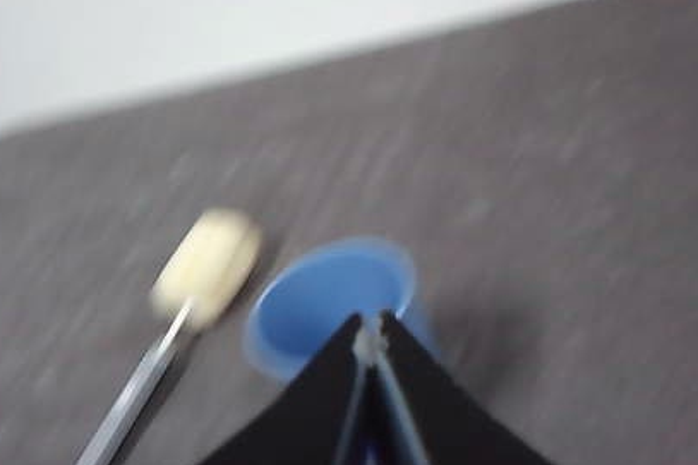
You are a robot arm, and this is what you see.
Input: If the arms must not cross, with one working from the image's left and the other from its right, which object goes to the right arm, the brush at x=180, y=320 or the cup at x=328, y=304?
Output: The cup.
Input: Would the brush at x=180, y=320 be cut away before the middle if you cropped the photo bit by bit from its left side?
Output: Yes.
